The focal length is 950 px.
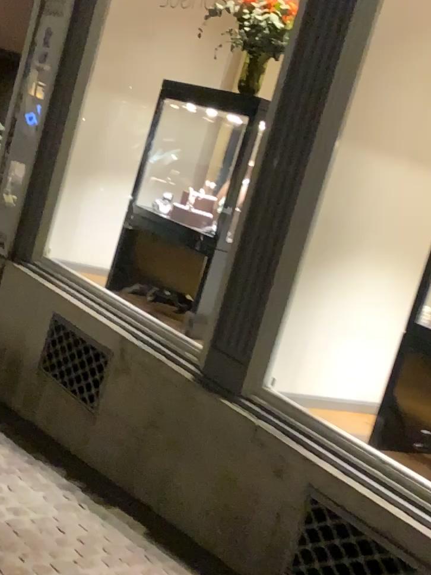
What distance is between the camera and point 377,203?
12.7 feet

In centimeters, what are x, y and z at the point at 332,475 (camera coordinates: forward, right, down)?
(325, 40, 64)

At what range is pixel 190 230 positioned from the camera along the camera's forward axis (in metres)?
4.65

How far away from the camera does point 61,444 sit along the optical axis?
14.9ft

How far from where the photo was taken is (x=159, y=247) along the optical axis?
15.5ft

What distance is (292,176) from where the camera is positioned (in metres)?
3.75

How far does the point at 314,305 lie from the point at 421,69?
1034 mm

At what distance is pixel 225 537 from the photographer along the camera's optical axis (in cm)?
363

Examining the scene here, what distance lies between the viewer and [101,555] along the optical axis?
3.45m

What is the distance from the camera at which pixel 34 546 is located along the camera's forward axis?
11.1 ft

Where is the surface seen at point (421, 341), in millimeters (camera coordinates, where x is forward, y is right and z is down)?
(3477, 754, 197)

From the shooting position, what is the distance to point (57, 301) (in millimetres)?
4924

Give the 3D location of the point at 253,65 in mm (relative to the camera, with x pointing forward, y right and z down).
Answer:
(4825, 190, -1134)

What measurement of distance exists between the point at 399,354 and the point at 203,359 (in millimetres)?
906
